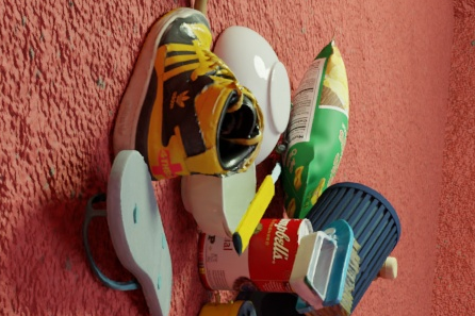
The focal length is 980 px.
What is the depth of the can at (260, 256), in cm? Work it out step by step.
Edges: (200, 249), (297, 253)
Physical size across the view ≈ 11.3 cm
Size in the image = √((297 - 200)² + (253 - 249)²) = 97 px
Distance from the camera = focal length · physical size / size in the image = 980 · 11.3 / 97 = 114.2 cm
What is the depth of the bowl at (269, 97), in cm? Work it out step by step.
Edges: (228, 27), (272, 151)
Physical size across the view ≈ 16.3 cm
Size in the image = √((272 - 228)² + (151 - 27)²) = 132 px
Distance from the camera = focal length · physical size / size in the image = 980 · 16.3 / 132 = 121.0 cm
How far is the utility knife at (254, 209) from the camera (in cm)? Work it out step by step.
Edges: (279, 164), (235, 250)
Physical size across the view ≈ 10.9 cm
Size in the image = √((279 - 235)² + (250 - 164)²) = 97 px
Distance from the camera = focal length · physical size / size in the image = 980 · 10.9 / 97 = 110.1 cm
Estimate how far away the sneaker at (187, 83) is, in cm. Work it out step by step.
Edges: (186, 7), (186, 176)
Physical size across the view ≈ 16.5 cm
Size in the image = 176 - 7 = 169 px
Distance from the camera = focal length · physical size / size in the image = 980 · 16.5 / 169 = 95.7 cm
